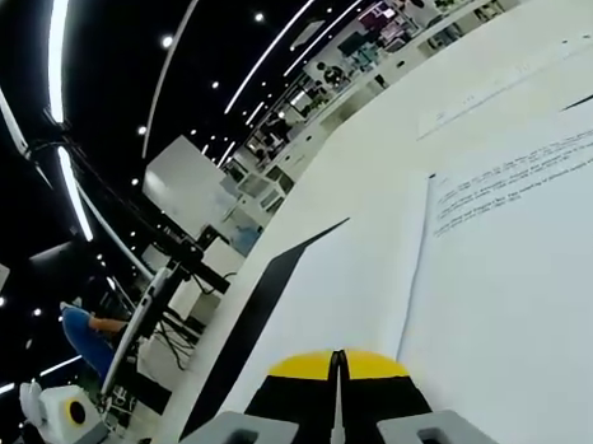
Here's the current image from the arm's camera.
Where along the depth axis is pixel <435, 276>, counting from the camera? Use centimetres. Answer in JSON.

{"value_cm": 12}

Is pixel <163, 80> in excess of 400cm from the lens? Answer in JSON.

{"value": false}

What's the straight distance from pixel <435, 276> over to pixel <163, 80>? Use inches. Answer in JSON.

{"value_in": 147}

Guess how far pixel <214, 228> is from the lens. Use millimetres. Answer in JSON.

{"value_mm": 4360}

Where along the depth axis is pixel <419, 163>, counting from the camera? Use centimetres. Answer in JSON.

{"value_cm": 24}

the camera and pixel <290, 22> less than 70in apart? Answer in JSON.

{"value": false}

